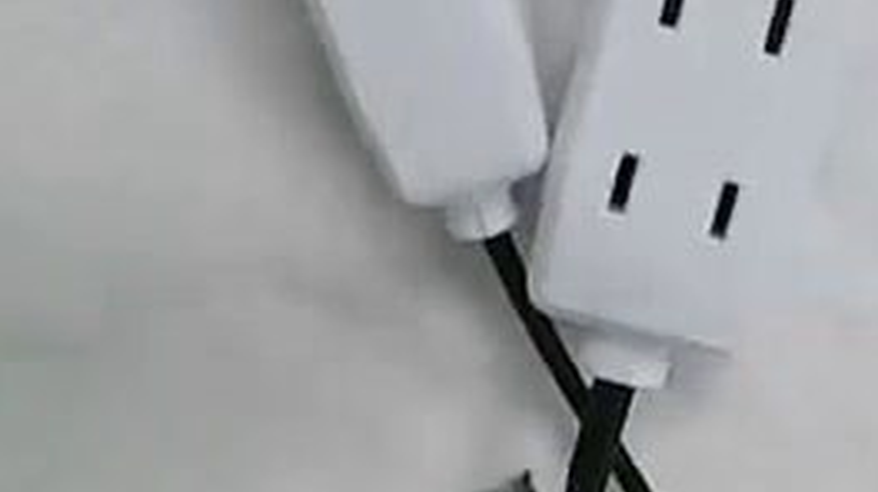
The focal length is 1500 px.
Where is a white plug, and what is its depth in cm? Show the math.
Pixel: (680, 224)
Edge pixels: (560, 128), (814, 179)
Size in pixels = √((814 − 560)² + (179 − 128)²) = 259 px
Real size ≈ 3.2 cm
Depth = focal length × real size / size in pixels = 1500 × 3.2 / 259 = 18.5 cm
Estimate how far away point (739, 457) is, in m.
0.21
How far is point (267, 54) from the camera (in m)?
0.20
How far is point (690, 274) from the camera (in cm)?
18.6
